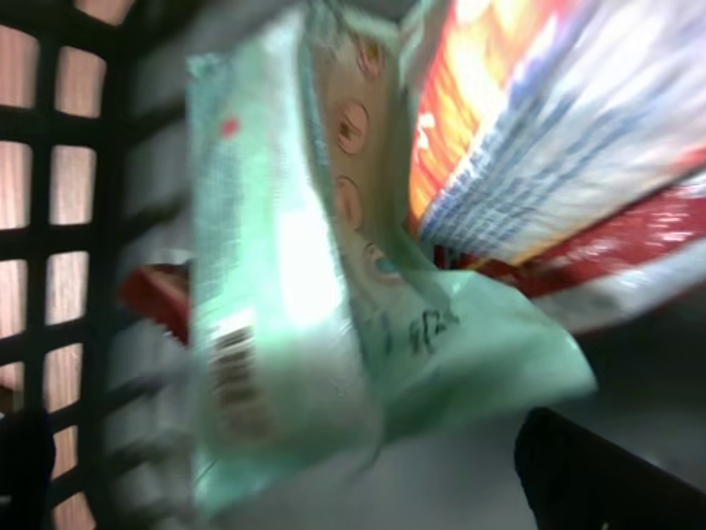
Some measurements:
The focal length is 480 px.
Q1. How far is the green packet @ column 362, row 348 from the tool's pointing line, up or down, in the wrist camera image? Round it.
A1. 2 cm up

Q2. Is the green packet @ column 362, row 348 leftwards compared to the claw?
A2. no

Q3. Work out how far the green packet @ column 362, row 348 is from the camera's viewpoint. Round it.
A3. 8 cm

